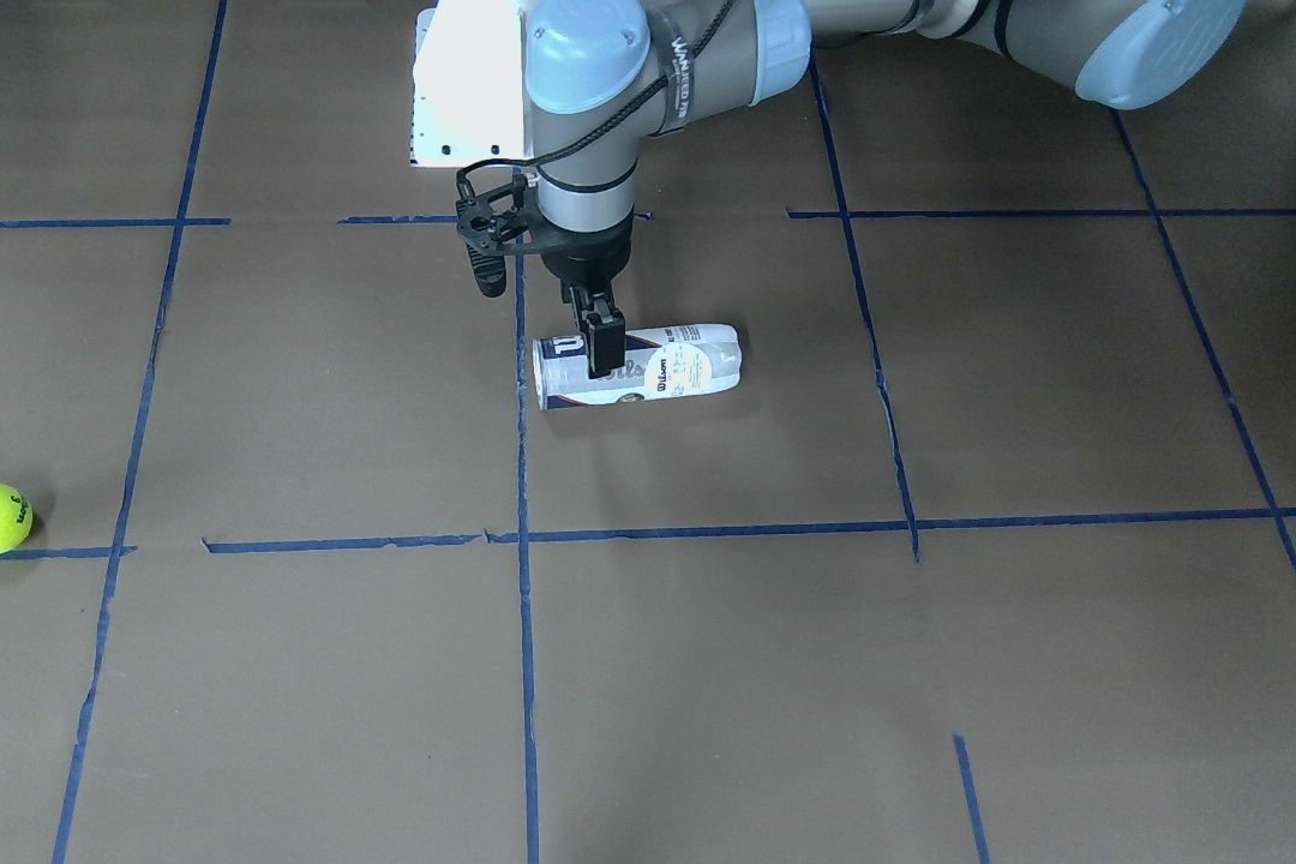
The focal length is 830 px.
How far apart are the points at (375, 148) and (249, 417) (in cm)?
38.0
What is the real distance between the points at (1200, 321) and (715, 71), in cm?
78.1
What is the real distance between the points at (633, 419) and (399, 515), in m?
0.264
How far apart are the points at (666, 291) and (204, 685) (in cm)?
63.1
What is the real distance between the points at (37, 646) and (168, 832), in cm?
22.0
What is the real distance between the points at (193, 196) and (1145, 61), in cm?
96.2
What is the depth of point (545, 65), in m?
0.506
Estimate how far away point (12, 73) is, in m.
1.056
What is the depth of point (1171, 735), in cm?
78.0
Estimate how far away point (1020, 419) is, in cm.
91.8
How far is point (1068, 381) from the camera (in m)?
0.935
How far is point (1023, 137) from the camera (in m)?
1.081
